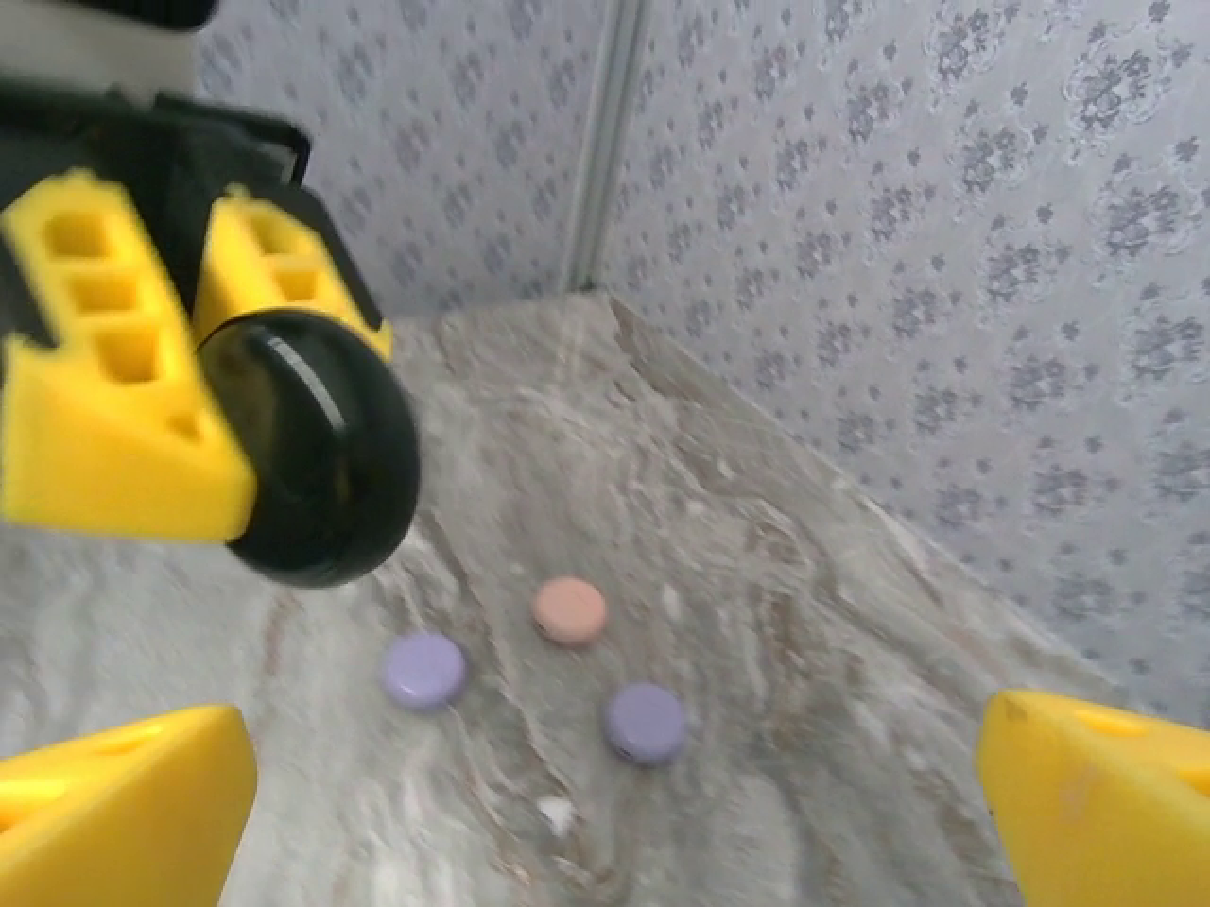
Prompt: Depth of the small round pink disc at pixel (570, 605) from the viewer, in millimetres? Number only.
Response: 493

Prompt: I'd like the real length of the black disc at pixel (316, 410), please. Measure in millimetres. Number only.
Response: 47

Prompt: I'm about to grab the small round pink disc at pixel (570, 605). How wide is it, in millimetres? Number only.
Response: 48

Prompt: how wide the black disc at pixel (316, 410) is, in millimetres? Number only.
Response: 27

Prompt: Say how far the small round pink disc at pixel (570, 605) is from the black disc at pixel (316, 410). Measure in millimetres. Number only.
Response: 391

